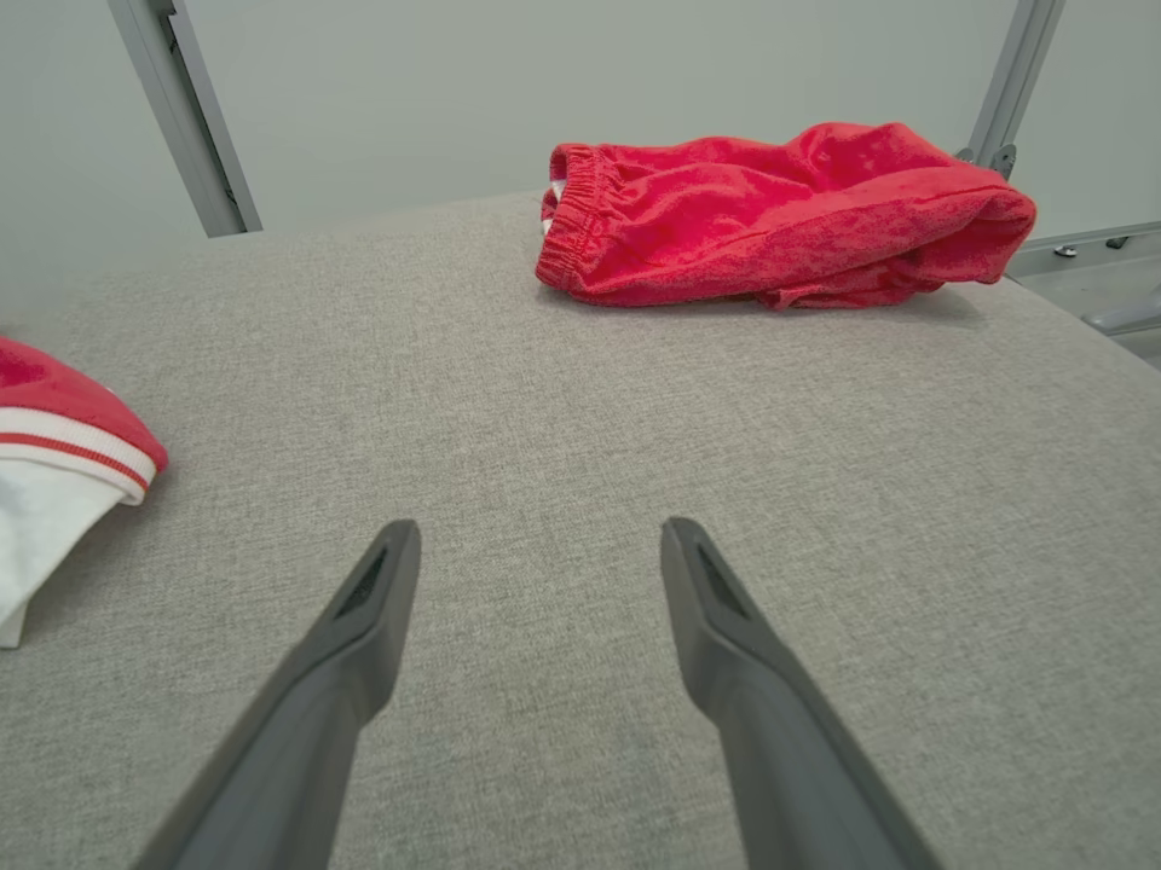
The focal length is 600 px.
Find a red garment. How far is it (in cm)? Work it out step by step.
Pixel: (837, 219)
Opposite edges: (545, 220), (1034, 212)
Size in the image = √((1034 - 545)² + (220 - 212)²) = 489 px
Actual size ≈ 18.9 cm
Distance from the camera = focal length · actual size / size in the image = 600 · 18.9 / 489 = 23.2 cm
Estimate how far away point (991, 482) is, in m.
0.18
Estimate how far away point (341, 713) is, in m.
0.07
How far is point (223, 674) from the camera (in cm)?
15.0
